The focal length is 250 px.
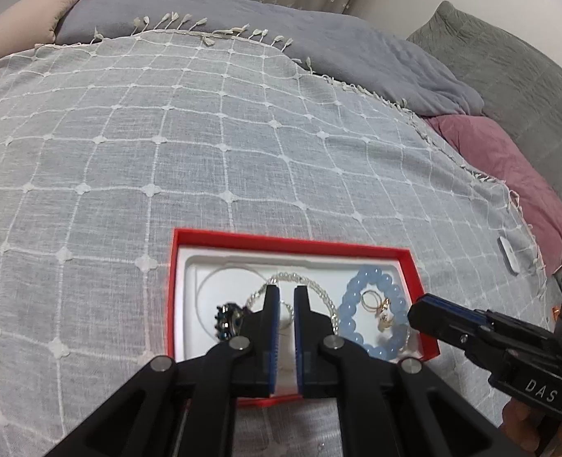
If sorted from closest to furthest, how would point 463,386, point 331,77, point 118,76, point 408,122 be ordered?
1. point 463,386
2. point 118,76
3. point 331,77
4. point 408,122

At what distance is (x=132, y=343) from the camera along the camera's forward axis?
0.432 ft

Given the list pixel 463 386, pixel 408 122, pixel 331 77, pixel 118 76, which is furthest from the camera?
pixel 408 122

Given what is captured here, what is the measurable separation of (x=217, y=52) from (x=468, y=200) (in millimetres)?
619

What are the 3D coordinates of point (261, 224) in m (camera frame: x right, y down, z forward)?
(-0.017, -0.004, 0.221)

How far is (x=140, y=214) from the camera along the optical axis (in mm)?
184

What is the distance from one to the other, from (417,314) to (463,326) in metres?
0.031

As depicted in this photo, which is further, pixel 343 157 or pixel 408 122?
pixel 408 122

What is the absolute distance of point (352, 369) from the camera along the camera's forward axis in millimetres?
66

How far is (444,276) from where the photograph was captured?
0.276 meters

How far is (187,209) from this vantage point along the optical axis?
0.202m

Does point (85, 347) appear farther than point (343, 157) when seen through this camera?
No

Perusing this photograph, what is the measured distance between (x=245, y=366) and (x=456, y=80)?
1.177 m

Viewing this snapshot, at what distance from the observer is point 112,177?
19.1cm

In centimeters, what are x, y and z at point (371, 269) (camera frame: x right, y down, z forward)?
(6.8, 3.1, 18.1)

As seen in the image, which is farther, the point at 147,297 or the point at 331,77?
the point at 331,77

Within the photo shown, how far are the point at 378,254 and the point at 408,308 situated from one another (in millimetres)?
51

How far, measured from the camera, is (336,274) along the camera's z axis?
0.173 metres

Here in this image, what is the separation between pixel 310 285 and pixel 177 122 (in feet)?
0.764

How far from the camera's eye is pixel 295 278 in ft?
0.528

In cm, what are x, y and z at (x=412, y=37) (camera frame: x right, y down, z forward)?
(77.0, -114.0, 102.7)

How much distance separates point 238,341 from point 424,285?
0.249 metres

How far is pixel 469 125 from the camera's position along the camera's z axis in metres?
0.621
